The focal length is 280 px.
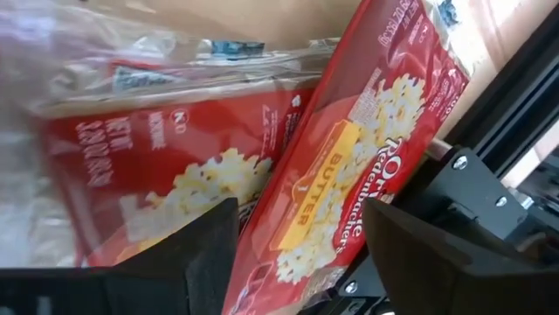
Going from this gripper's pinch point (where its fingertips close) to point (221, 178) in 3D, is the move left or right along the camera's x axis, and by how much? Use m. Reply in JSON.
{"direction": "left", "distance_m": 0.031}

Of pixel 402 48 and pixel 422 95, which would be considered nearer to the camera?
pixel 402 48

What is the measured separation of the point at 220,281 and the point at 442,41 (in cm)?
12.9

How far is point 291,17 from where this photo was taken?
10.5 centimetres

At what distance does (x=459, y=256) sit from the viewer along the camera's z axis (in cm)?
6.2

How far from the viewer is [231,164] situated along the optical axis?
4.11 inches

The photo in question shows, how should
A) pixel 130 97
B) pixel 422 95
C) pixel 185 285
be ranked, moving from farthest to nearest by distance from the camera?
pixel 422 95
pixel 130 97
pixel 185 285

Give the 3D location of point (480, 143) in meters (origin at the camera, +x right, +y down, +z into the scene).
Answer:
(0.133, -0.010, 0.182)

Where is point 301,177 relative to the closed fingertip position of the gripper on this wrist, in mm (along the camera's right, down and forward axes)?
(0, -11, 7)

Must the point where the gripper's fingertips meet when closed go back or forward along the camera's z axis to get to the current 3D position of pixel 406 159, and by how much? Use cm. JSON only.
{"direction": "forward", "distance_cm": 4.0}

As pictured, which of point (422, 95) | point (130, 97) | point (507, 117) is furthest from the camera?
point (507, 117)

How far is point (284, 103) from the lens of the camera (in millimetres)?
103

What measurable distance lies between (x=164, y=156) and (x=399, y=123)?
0.336ft

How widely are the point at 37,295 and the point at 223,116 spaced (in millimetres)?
67

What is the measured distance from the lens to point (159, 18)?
88 millimetres

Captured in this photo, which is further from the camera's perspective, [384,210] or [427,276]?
[384,210]

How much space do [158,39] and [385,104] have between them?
9.0 centimetres

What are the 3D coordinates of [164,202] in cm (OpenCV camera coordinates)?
(-3.9, 1.5, 9.8)

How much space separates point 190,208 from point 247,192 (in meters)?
0.023

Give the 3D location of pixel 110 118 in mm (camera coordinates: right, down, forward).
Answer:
(-46, -11, 78)

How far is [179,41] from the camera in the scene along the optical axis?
90mm

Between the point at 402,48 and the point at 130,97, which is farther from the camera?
the point at 402,48

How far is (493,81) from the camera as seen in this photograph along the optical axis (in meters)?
0.175

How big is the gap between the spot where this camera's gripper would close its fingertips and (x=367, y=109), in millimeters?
47

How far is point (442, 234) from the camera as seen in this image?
7.4 centimetres

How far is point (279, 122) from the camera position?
0.106 meters

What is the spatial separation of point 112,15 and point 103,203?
5.6 cm
